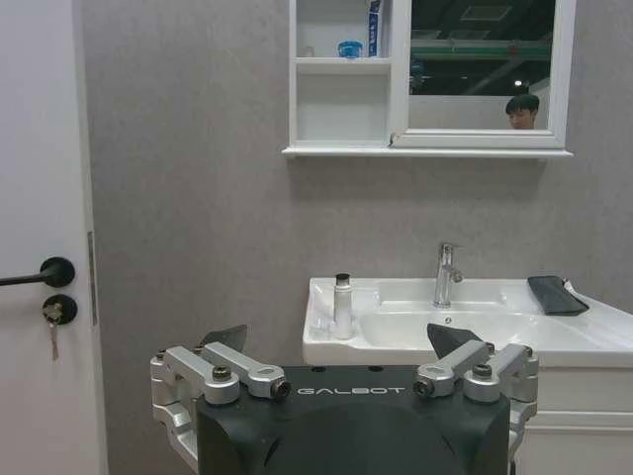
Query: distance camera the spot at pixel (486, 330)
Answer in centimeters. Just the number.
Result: 90.3
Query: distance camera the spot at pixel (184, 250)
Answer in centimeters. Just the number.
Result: 94.9
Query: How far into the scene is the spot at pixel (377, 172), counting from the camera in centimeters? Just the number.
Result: 93.4
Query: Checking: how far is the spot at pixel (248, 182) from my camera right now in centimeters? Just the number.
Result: 93.4
